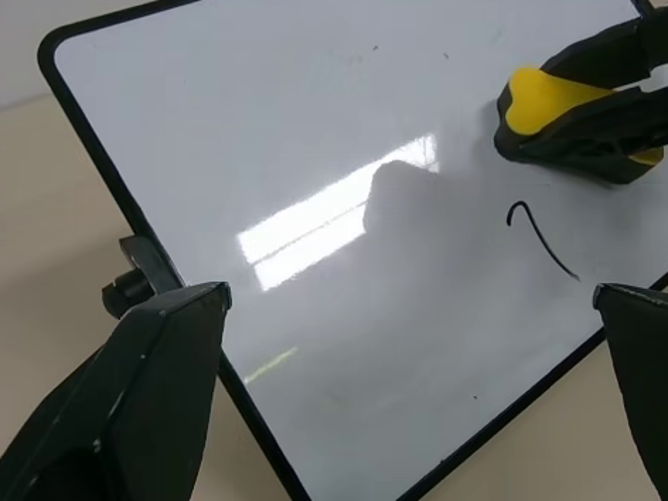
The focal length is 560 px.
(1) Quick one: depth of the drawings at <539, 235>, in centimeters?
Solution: 23.9 centimeters.
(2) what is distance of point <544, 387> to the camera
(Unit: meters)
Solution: 0.221 meters.
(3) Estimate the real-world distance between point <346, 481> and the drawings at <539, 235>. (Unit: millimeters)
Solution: 130 millimeters.
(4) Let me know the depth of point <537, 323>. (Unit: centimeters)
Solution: 22.8 centimeters.
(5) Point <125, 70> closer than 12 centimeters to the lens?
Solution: No.
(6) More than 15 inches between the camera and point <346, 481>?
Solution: No.
